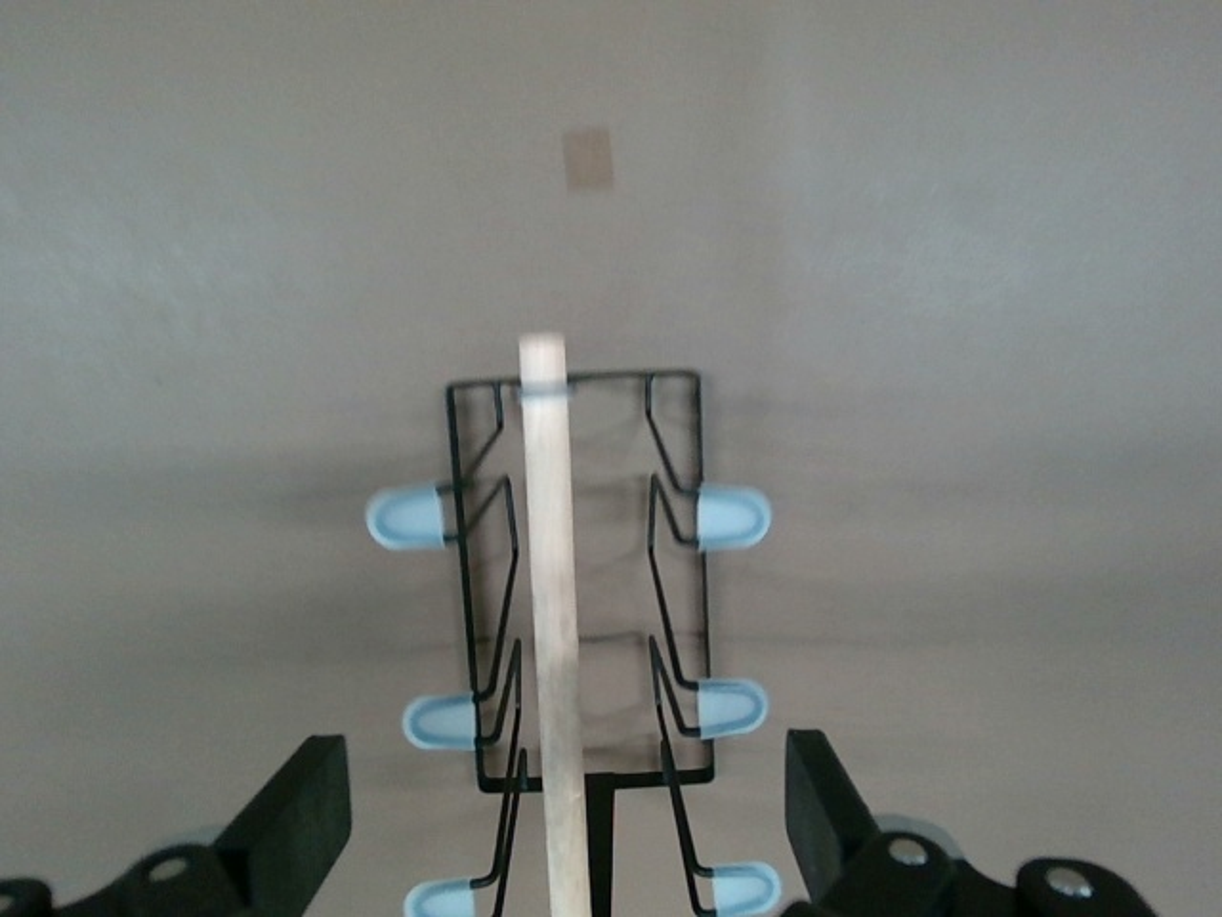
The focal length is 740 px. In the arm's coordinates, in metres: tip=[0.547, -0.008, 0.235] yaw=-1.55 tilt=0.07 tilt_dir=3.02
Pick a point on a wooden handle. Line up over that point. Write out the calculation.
Wooden handle: pixel (552, 612)
Going straight down, the gripper lands at: (602, 512)
Offset right in the image ≈ -0.011 m
Offset up in the image ≈ 0.006 m (as if seen from straight overhead; perspective puts the point's pixel below the landing spot)
Image right, in the arm's axes = (cos(yaw), sin(yaw)) = (cos(-1.55), sin(-1.55)) = (0.021, -1.000)
Image up, in the arm's axes = (-sin(yaw), cos(yaw)) = (1.000, 0.021)
Move = offset right * image right + offset up * image up = -0.011 * (0.021, -1.000) + 0.006 * (1.000, 0.021) = (0.006, 0.011) m
Target = tip + move = (0.547, -0.008) + (0.006, 0.011) = (0.553, 0.003) m
Length of the move = sqrt(0.006^2 + 0.011^2) = 0.013 m
Lined up already (within 0.02 m)? 0.013 < 0.02, so yes
